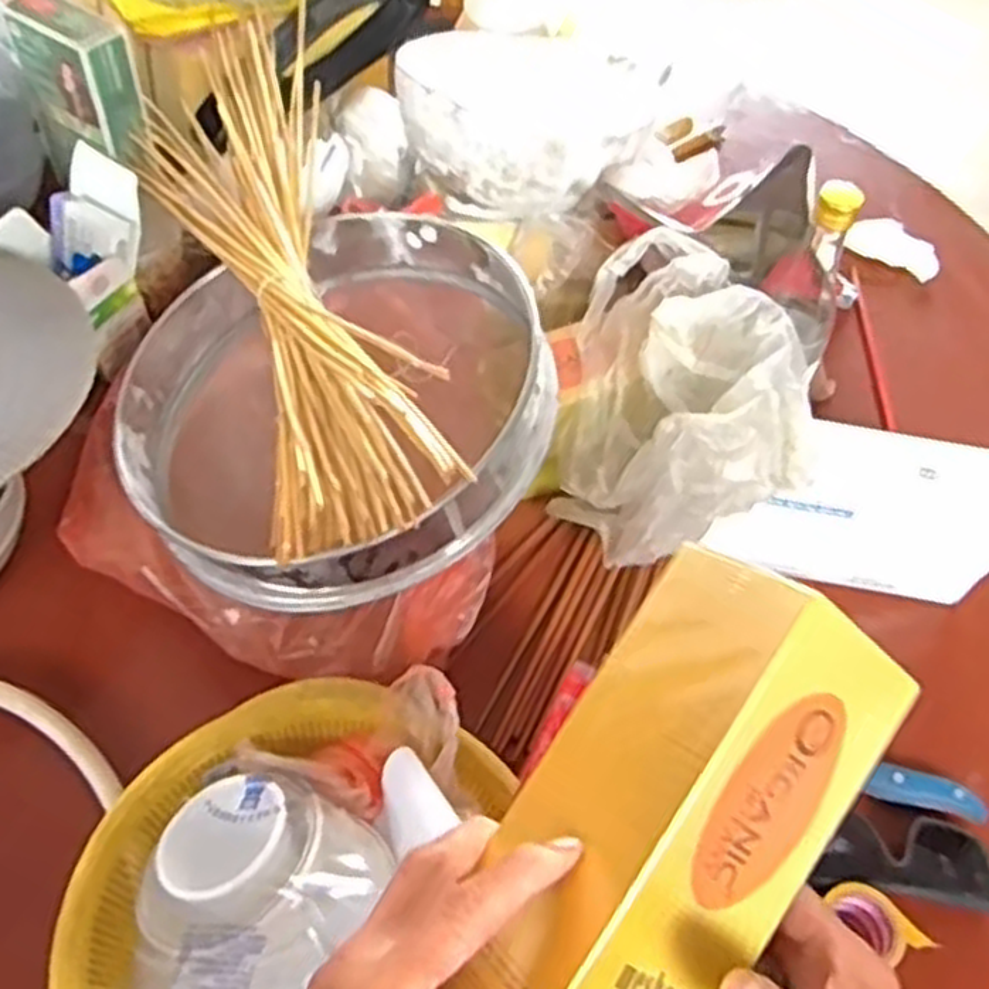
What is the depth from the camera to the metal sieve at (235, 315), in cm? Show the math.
Edges: (112, 420), (556, 417)
Physical span across the view ≈ 32.3 cm
Span in the image = sqrt((556 - 112)^2 + (420 - 417)^2) = 444 px
Focal length ≈ 1000 px
Depth = focal length * physical span / span in the image = 1000 * 32.3 / 444 = 72.7 cm
